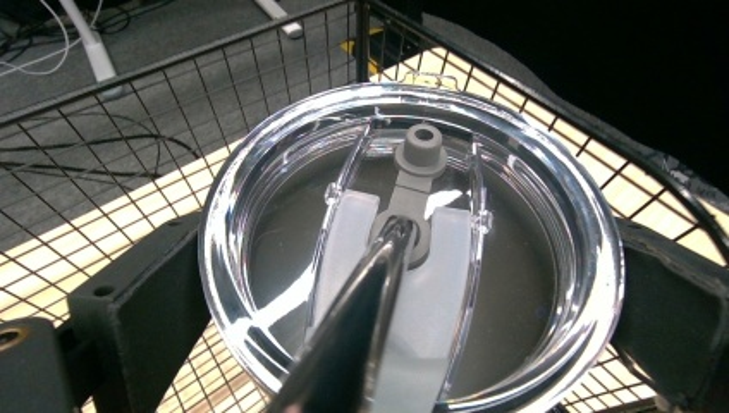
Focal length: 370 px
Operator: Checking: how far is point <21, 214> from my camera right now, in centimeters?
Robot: About 103.5 centimetres.
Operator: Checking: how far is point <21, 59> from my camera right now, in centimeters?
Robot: About 147.2 centimetres.
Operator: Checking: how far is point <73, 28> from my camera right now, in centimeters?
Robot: About 157.4 centimetres.
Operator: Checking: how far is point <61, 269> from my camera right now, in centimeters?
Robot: About 26.9 centimetres.
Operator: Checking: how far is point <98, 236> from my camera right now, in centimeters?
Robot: About 28.5 centimetres.
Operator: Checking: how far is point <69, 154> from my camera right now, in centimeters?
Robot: About 119.2 centimetres.
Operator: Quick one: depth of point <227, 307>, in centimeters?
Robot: About 7.3 centimetres.
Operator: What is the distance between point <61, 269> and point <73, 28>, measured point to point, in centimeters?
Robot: About 184.0 centimetres.
